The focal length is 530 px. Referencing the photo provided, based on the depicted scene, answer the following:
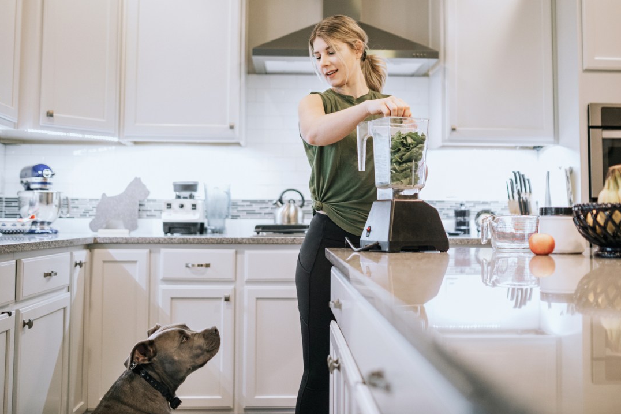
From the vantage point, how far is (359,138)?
52.0 inches

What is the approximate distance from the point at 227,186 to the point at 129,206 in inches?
22.7

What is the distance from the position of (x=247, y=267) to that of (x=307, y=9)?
172 centimetres

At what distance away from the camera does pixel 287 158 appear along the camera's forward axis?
3189 mm

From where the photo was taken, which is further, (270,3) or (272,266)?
(270,3)

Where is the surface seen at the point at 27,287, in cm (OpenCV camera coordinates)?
(-103, 29, 193)

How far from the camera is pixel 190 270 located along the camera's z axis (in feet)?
8.20

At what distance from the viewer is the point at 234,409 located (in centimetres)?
251

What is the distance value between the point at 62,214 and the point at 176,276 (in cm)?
101

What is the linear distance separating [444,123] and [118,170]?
191 cm

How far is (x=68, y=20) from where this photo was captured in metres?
2.66

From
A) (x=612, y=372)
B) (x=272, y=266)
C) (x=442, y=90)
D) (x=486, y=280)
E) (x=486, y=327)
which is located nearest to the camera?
(x=612, y=372)

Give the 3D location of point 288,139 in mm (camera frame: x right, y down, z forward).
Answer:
(-132, -412, 3204)

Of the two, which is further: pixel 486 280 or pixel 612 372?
pixel 486 280

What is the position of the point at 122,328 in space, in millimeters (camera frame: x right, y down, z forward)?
(-884, 570, 2496)

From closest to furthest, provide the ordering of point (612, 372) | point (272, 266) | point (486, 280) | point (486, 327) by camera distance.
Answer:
1. point (612, 372)
2. point (486, 327)
3. point (486, 280)
4. point (272, 266)

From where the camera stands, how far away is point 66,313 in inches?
90.2

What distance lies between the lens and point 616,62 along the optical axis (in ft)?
8.66

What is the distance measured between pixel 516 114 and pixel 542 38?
448 millimetres

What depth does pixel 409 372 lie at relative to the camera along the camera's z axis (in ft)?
1.67

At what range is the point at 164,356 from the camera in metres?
1.69

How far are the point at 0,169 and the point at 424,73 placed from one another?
2.53 metres

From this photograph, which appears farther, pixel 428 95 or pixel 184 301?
pixel 428 95
